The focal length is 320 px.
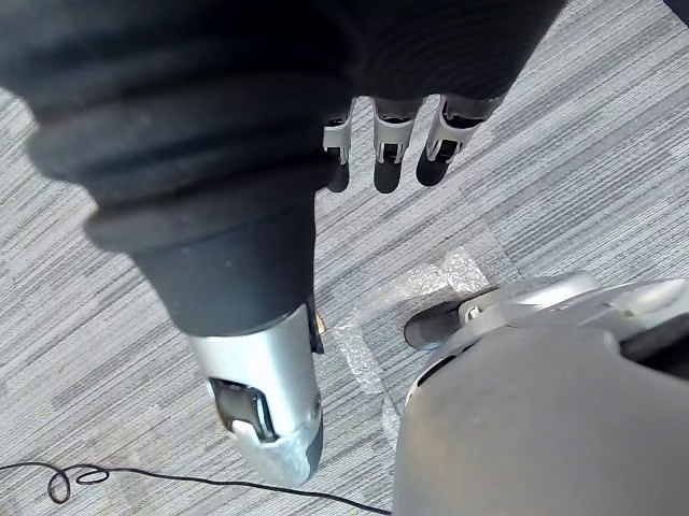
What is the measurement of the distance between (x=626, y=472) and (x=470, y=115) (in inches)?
4.96

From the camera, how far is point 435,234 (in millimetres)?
594

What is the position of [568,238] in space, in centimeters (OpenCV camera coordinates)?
(40.0, -5.4, 55.5)

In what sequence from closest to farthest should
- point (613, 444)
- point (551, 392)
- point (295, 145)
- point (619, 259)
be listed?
point (295, 145), point (613, 444), point (551, 392), point (619, 259)

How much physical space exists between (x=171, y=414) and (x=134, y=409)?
3.45 inches

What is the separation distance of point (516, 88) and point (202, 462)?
0.920m

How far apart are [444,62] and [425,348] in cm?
52.6

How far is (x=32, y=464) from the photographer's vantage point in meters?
0.707

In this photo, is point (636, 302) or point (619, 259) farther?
point (619, 259)

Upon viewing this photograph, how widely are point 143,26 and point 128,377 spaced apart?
79.7 cm

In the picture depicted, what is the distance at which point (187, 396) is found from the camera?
0.643 metres

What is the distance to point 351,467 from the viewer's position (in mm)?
578

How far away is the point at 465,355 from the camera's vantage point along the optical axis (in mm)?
174

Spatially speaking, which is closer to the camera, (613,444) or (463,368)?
(613,444)

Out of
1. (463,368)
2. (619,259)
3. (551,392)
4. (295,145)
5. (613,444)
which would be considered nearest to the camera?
(295,145)

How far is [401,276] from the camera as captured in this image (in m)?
0.599

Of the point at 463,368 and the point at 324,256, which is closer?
the point at 463,368

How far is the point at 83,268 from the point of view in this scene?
0.718 meters

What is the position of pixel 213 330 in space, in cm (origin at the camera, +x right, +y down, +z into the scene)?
(-2.3, 1.1, 6.1)

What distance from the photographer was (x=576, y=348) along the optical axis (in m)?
0.111

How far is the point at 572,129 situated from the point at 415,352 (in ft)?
1.570

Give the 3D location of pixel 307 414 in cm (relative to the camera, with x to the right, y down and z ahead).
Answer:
(-0.7, 3.8, 8.5)

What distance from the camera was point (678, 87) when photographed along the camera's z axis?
1.784ft
